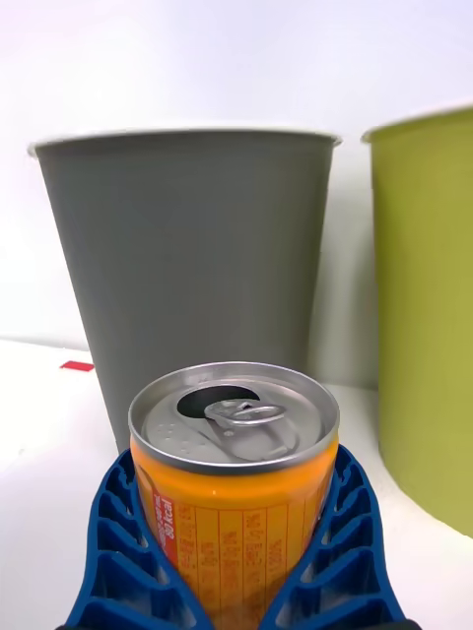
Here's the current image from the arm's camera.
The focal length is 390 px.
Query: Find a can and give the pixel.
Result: <234, 473>
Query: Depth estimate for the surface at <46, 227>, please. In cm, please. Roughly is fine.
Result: 48
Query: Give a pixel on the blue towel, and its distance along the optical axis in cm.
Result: can't see any blue towel
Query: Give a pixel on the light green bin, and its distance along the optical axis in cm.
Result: <425, 316>, 21 cm
